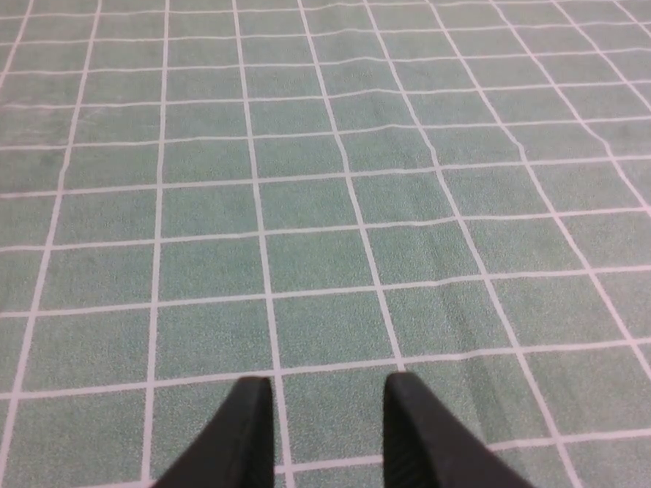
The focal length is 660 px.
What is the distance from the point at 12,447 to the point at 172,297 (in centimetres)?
8.4

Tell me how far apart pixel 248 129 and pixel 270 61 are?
0.08 metres

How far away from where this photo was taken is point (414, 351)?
0.26 meters

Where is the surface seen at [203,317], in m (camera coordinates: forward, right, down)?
(0.272, -0.050, 0.030)

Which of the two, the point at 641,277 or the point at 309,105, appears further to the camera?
the point at 309,105

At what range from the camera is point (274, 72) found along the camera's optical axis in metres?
0.42

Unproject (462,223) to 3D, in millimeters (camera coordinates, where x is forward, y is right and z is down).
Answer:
(321, 65, -10)

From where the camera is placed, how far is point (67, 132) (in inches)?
14.28

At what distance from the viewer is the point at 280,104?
392 millimetres

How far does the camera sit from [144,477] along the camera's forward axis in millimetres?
221

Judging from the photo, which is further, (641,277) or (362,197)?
(362,197)

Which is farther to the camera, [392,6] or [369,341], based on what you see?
[392,6]

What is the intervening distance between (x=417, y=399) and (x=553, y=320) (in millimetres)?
192

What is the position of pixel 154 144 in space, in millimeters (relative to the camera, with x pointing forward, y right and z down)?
(359, -93, -54)

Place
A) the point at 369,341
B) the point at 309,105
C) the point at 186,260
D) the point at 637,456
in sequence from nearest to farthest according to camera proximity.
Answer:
1. the point at 637,456
2. the point at 369,341
3. the point at 186,260
4. the point at 309,105

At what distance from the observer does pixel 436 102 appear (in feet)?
1.31

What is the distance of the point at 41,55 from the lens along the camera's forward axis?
423mm

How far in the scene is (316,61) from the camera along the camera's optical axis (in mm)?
431

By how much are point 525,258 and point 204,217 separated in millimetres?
150

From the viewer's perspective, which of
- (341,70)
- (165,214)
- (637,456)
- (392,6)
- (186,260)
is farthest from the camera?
(392,6)

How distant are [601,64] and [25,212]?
0.36 meters

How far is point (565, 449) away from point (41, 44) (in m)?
0.39

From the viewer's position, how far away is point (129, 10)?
474 millimetres
